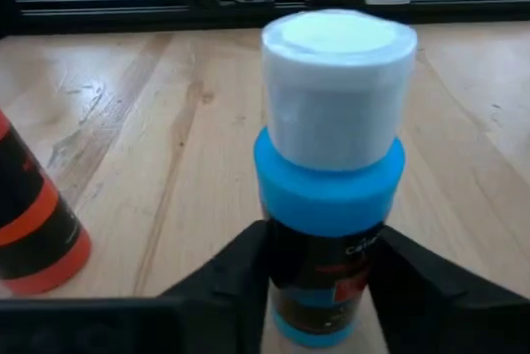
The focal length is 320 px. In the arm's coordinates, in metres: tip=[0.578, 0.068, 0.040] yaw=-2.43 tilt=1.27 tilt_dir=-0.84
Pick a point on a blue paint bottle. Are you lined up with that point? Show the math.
Blue paint bottle: at (331, 146)
Where the gripper would land if it went straight down: (314, 285)
Error right in the picture ~ 0.000 m
Error up in the picture ~ -0.024 m, after correcting for the viewing angle (in raw pixels, the point is above the landing spot)
Picture right, in the arm's axes = (cos(yaw), sin(yaw)) = (cos(-2.43), sin(-2.43)) = (-0.757, -0.653)
Picture up, in the arm's axes = (-sin(yaw), cos(yaw)) = (0.653, -0.757)
Move = error right * picture right + error up * picture up = 0.000 * (-0.757, -0.653) + (-0.024) * (0.653, -0.757) = (-0.016, 0.018) m
Goal = tip + move = (0.578, 0.068) + (-0.016, 0.018) = (0.562, 0.086) m
Length of the move = sqrt((-0.016)**2 + 0.018**2) = 0.024 m
Lined up (within 0.02 m)? 0.024 >= 0.02, so no
